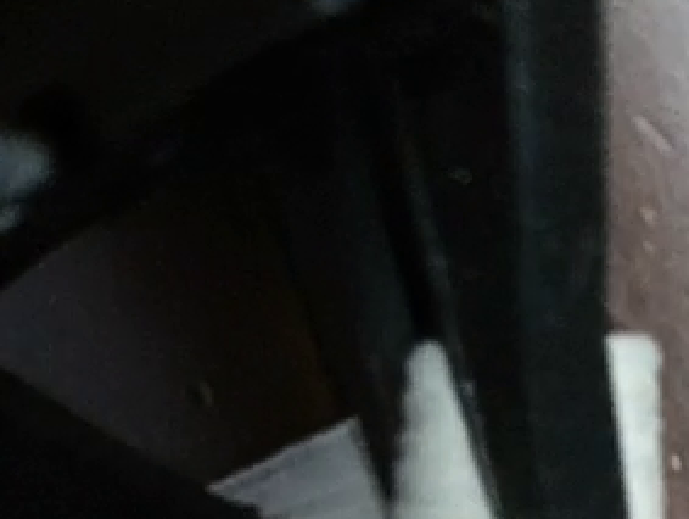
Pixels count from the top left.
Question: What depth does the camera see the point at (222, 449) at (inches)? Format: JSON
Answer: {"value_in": 4.0}

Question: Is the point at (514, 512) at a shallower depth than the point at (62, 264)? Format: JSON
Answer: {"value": true}

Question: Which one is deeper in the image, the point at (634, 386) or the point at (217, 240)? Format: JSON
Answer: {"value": "point at (217, 240)"}

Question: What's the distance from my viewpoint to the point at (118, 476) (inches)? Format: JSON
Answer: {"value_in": 1.7}

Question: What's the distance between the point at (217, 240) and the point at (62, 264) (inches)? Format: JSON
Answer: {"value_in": 1.0}

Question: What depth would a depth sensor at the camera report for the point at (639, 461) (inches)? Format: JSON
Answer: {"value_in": 2.7}

